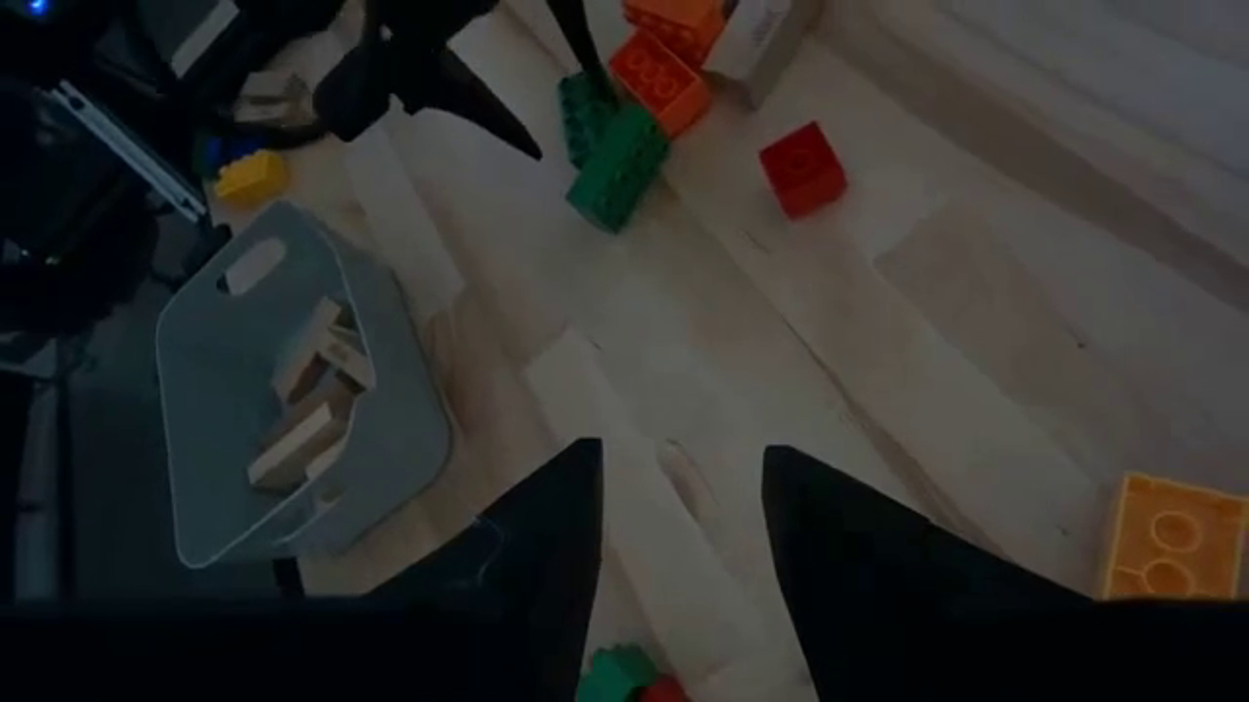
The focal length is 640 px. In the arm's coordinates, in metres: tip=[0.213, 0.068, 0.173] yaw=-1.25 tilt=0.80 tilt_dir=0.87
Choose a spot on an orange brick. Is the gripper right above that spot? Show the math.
Orange brick: at (666, 84)
Where the gripper would land: (865, 516)
Error right in the image ≈ -0.082 m
Error up in the image ≈ 0.238 m
Image right, in the arm's axes = (cos(yaw), sin(yaw)) = (cos(-1.25), sin(-1.25)) = (0.315, -0.949)
Image up, in the arm's axes = (-sin(yaw), cos(yaw)) = (0.949, 0.315)
Move = error right × image right + error up × image up = -0.082 × (0.315, -0.949) + 0.238 × (0.949, 0.315) = (0.200, 0.153) m
Goal = tip + move = (0.213, 0.068) + (0.200, 0.153) = (0.413, 0.221) m
Length of the move = √(0.200² + 0.153²) = 0.252 m
Lined up (within 0.02 m)? 0.252 ≥ 0.02, so no
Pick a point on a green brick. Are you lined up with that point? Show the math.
Green brick: at (617, 176)
Where the gripper would land: (865, 516)
Error right in the image ≈ -0.107 m
Error up in the image ≈ 0.181 m
Image right, in the arm's axes = (cos(yaw), sin(yaw)) = (cos(-1.25), sin(-1.25)) = (0.315, -0.949)
Image up, in the arm's axes = (-sin(yaw), cos(yaw)) = (0.949, 0.315)
Move = error right × image right + error up × image up = -0.107 × (0.315, -0.949) + 0.181 × (0.949, 0.315) = (0.138, 0.159) m
Goal = tip + move = (0.213, 0.068) + (0.138, 0.159) = (0.351, 0.227) m
Length of the move = √(0.138² + 0.159²) = 0.211 m
Lined up (within 0.02 m)? 0.211 ≥ 0.02, so no
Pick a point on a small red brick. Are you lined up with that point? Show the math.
Small red brick: at (805, 168)
Where the gripper would land: (865, 516)
Error right in the image ≈ -0.009 m
Error up in the image ≈ 0.160 m
Image right, in the arm's axes = (cos(yaw), sin(yaw)) = (cos(-1.25), sin(-1.25)) = (0.315, -0.949)
Image up, in the arm's axes = (-sin(yaw), cos(yaw)) = (0.949, 0.315)
Move = error right × image right + error up × image up = -0.009 × (0.315, -0.949) + 0.160 × (0.949, 0.315) = (0.149, 0.059) m
Goal = tip + move = (0.213, 0.068) + (0.149, 0.059) = (0.362, 0.127) m
Length of the move = √(0.149² + 0.059²) = 0.160 m
Lined up (within 0.02 m)? 0.160 ≥ 0.02, so no
